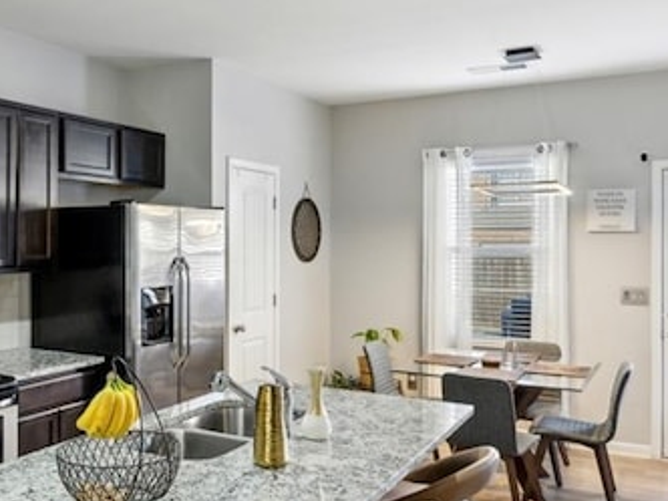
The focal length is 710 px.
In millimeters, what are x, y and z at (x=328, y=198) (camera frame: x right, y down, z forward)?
(-58, -468, 6415)

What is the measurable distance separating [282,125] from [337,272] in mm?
1499

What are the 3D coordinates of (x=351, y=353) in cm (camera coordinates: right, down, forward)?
(14, 91, 634)

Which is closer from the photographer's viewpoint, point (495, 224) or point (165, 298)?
point (165, 298)

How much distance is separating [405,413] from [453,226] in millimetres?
3492

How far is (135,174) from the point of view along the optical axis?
451cm

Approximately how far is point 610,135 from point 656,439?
2.24 metres

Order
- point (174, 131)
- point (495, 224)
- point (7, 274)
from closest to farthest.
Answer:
point (7, 274) → point (174, 131) → point (495, 224)

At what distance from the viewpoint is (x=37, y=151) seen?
380 cm

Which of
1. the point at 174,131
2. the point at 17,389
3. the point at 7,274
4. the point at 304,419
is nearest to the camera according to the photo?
the point at 304,419

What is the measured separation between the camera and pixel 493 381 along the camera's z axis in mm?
3840

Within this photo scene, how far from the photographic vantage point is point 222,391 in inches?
101

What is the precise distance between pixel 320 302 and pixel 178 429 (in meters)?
3.97

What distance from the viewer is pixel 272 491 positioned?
1.79m

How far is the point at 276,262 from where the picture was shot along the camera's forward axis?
550 cm

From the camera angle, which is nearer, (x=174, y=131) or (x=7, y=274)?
(x=7, y=274)

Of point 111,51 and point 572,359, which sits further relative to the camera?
point 572,359

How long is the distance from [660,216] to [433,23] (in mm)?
2397

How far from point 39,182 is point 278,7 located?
161 cm

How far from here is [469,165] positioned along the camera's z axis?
19.5 feet

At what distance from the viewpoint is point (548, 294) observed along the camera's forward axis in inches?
221

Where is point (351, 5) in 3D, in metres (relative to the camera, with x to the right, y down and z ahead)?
(0.08, -1.28, 3.76)

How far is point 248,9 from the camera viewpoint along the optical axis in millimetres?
3740
